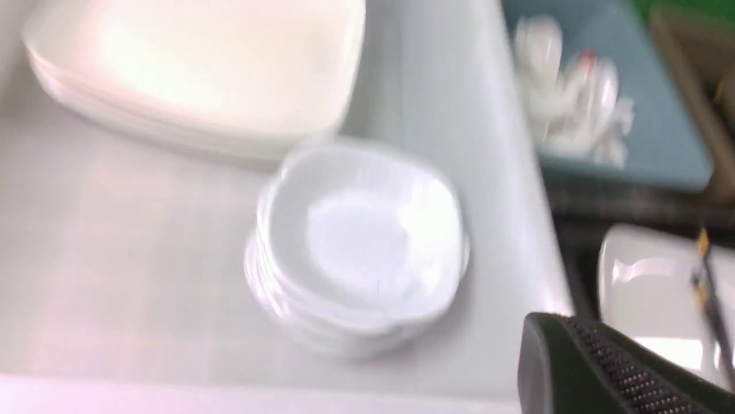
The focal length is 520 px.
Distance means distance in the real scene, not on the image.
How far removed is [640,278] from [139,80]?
47.6cm

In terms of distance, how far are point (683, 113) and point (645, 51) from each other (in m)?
0.098

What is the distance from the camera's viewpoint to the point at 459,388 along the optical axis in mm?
333

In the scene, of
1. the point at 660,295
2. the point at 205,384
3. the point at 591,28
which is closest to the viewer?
the point at 205,384

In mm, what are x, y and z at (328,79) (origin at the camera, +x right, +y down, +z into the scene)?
(-35, -115, 447)

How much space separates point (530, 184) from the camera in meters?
0.323

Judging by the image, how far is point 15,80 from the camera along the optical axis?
40.5 cm

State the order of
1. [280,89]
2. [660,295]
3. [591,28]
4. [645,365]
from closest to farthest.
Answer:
[645,365] < [280,89] < [660,295] < [591,28]

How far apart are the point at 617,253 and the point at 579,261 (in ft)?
0.146

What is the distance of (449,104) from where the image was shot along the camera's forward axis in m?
0.432

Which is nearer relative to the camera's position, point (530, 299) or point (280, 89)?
point (530, 299)

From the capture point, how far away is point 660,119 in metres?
0.555

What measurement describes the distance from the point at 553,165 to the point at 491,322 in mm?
188

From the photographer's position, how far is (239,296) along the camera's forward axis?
0.371m

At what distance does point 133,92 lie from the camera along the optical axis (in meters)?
0.372

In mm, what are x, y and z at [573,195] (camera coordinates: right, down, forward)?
(212, -19, 540)

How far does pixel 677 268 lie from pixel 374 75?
365 mm

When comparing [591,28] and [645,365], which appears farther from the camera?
[591,28]

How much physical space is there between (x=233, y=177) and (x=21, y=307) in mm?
167

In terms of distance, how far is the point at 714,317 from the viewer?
50.9 cm

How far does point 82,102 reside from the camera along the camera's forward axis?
14.55 inches

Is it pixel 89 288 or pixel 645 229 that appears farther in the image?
pixel 645 229

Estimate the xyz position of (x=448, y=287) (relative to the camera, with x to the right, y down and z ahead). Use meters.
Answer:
(0.047, 0.044, 0.311)
